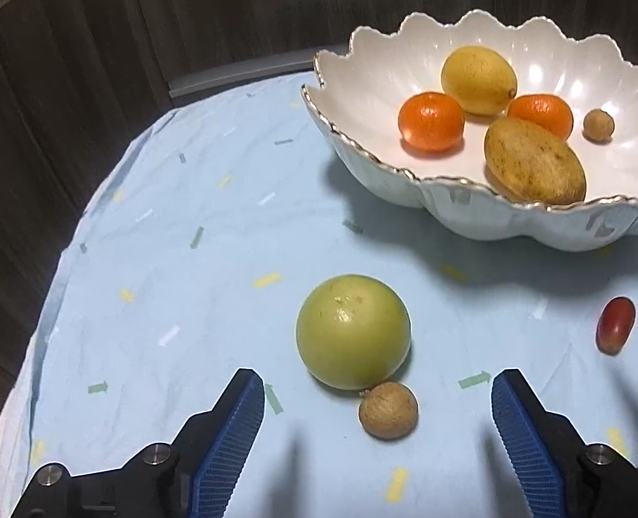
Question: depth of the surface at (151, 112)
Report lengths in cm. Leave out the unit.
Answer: 70.9

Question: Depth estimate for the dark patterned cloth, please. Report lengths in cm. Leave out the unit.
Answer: not in view

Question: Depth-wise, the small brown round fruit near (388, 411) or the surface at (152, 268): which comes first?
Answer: small brown round fruit near (388, 411)

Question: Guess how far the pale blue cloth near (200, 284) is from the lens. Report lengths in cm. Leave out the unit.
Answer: 22.3

